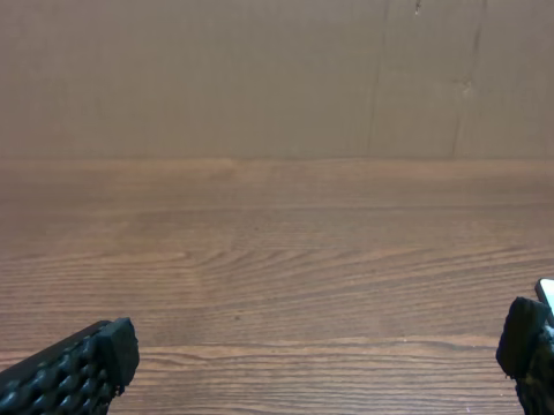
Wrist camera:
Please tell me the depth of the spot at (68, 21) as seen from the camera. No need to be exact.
About 53 cm from the camera.
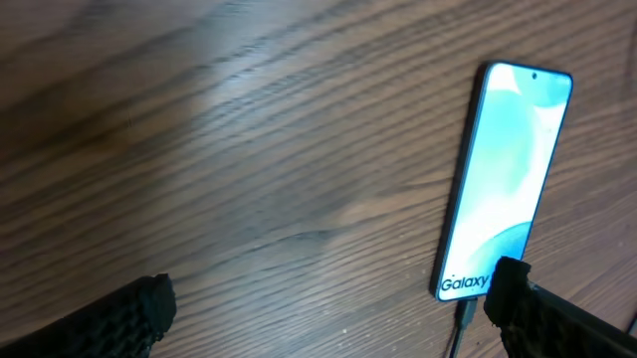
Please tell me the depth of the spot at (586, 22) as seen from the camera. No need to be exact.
About 21 cm from the camera.
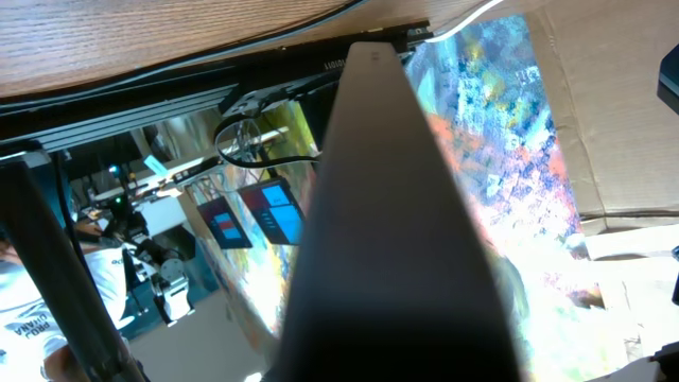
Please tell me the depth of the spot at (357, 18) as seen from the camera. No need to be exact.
About 28 cm from the camera.
